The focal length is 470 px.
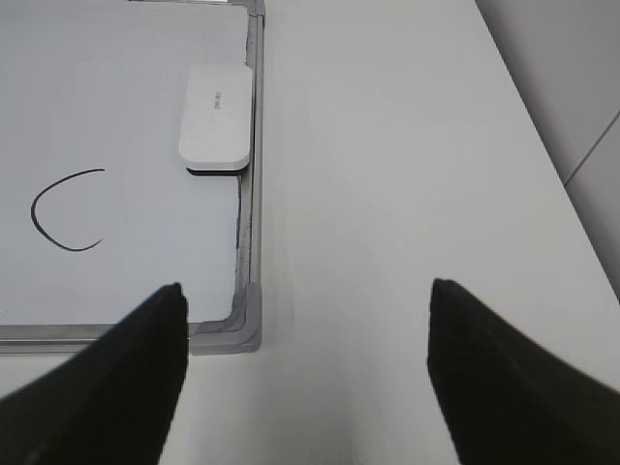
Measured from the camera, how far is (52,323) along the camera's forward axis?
33.7cm

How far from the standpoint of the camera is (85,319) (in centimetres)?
34.0

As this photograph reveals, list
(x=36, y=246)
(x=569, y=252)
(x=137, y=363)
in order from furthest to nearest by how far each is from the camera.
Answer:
(x=569, y=252) > (x=36, y=246) > (x=137, y=363)

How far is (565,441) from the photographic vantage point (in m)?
0.063

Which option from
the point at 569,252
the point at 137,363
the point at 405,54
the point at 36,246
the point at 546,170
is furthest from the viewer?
the point at 405,54

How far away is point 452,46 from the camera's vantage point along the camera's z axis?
580 mm

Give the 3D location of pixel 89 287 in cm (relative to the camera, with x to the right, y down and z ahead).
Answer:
(-16.5, 5.4, 35.4)

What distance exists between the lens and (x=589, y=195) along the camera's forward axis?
45.0 centimetres

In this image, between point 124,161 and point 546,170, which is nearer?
point 124,161

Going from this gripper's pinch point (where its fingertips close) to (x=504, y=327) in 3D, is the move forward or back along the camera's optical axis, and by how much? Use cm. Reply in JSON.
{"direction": "back", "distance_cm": 2.6}

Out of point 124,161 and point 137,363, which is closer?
point 137,363

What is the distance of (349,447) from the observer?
309 mm

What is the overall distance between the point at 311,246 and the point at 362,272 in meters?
0.048

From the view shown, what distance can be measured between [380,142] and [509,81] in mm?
190

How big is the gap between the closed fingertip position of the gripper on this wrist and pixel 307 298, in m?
0.251

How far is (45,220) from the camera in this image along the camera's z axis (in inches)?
15.18

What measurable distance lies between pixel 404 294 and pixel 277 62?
1.005 feet

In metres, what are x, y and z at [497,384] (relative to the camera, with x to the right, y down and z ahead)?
(0.033, 0.030, 0.085)

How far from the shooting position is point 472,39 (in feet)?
1.941

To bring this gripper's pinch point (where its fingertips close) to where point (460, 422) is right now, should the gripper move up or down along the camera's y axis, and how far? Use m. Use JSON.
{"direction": "down", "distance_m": 0.019}

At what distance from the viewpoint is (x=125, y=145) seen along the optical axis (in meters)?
0.439

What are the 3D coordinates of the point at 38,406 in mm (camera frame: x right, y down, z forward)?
(-40, 28, 69)

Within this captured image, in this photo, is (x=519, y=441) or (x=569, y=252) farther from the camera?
(x=569, y=252)

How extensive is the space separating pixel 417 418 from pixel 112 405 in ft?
0.942

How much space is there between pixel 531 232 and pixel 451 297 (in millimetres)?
355

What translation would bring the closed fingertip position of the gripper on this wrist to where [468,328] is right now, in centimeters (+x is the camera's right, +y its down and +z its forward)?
(3.3, -0.2, -2.5)

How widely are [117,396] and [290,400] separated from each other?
0.263 m
